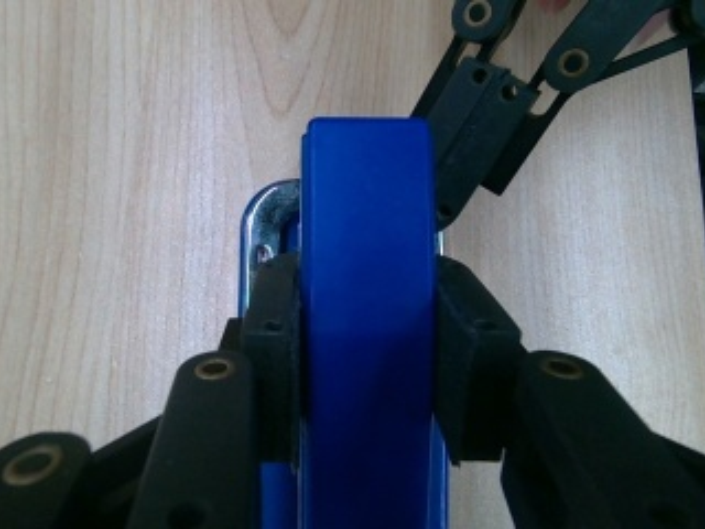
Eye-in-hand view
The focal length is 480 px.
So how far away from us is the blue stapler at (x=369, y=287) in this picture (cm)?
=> approx. 7.6 cm
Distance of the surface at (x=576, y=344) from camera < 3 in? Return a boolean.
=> false
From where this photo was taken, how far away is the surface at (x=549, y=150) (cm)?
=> approx. 15.6 cm
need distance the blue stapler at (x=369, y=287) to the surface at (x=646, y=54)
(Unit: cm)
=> approx. 7.0 cm
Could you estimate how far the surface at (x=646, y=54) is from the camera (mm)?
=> approx. 94 mm
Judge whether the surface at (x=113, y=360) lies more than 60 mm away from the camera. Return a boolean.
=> true
